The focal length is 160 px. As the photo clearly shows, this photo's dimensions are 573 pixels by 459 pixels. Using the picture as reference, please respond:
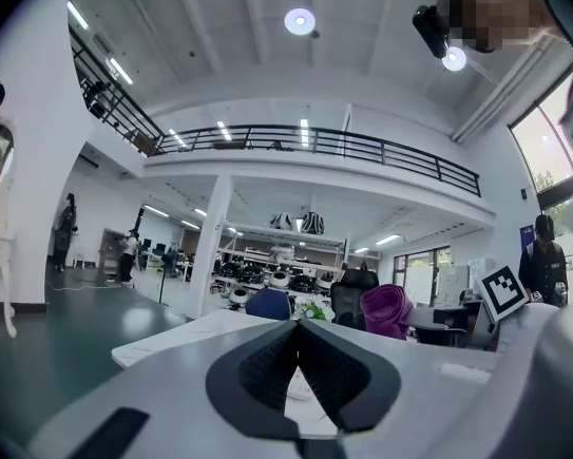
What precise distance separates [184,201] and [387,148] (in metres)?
5.402

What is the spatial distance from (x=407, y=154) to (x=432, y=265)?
10.036 feet

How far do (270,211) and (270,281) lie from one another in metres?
2.765

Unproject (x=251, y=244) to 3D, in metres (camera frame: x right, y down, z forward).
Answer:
(-1.221, 0.512, 5.518)

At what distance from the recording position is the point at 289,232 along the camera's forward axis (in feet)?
7.657

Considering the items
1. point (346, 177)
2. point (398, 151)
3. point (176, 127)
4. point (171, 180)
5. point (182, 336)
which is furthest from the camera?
point (176, 127)

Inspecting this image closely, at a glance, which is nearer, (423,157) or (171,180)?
(423,157)

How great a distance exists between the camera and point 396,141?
8.949ft

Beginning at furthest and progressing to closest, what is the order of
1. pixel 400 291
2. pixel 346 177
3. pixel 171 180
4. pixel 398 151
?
pixel 171 180
pixel 398 151
pixel 346 177
pixel 400 291

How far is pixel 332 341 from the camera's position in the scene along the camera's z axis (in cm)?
7.1

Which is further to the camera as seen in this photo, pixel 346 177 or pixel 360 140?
pixel 360 140

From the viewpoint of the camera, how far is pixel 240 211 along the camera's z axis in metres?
4.738

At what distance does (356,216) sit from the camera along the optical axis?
12.405ft

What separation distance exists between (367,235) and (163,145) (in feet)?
20.790

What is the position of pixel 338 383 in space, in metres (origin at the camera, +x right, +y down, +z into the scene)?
(0.025, 0.078, 0.057)

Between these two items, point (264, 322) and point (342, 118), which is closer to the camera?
point (264, 322)

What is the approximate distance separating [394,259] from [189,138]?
682.4 centimetres

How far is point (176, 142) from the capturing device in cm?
340.8

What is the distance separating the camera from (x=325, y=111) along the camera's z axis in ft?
10.782

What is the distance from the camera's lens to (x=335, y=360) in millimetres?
63

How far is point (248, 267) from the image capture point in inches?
93.34

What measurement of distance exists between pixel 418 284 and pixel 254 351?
549.0cm

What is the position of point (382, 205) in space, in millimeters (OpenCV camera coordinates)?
(1981, -527, 2973)
